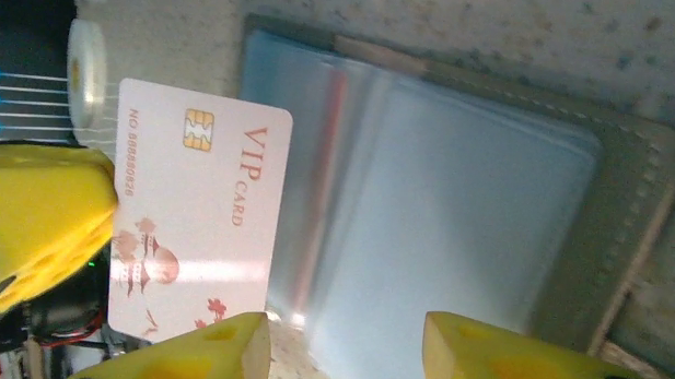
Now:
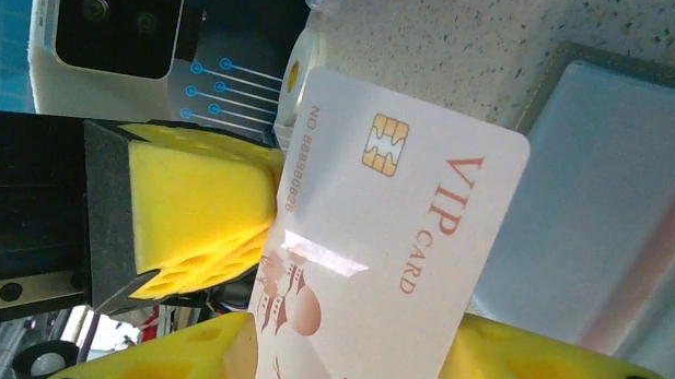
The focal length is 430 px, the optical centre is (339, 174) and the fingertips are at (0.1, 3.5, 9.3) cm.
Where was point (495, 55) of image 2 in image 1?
[218, 30]
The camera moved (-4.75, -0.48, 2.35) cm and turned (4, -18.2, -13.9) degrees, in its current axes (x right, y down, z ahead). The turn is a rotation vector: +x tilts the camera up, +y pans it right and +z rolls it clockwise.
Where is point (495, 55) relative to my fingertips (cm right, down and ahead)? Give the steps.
In image 1: (218, 30)
Lens distortion: small
Without the rotation = (218, 30) rotated by (-4, 18.2, 13.9) degrees = (390, 58)
Disparity in x = 390 - 495 = -105 px
Pixels from centre = 390 - 339 = 51 px
Depth = (focal length · move right - pixels from centre · move ahead) / disparity = (430 · (-4.75) - 51 · 2.35) / (-105) = (-2042.5 - 119.85) / (-105) = -2162.35 / (-105) = 20.6 cm
Right of the camera = (x - centre x) · depth / focal length = (495 - 339) · 20.6 / 430 = 7.5 cm
Down from the camera = (y - centre y) · depth / focal length = (55 - 174) · 20.6 / 430 = -5.7 cm
Offset = (right, down, depth) - fingertips = (7.5, -5.7, 20.6) - (0.1, 3.5, 9.3) = (7.4, -9.2, 11.3) cm
Between the fingers? no
